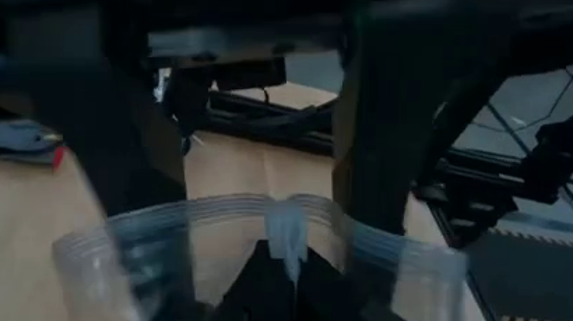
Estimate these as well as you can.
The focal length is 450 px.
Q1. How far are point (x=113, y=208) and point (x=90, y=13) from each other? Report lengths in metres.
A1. 0.043

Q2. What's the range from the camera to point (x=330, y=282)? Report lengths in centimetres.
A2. 8.0

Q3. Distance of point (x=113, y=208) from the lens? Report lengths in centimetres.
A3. 9.9

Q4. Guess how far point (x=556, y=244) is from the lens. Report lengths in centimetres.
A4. 211.3

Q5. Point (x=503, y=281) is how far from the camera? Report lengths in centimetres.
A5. 176.0

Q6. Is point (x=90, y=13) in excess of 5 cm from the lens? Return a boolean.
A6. true

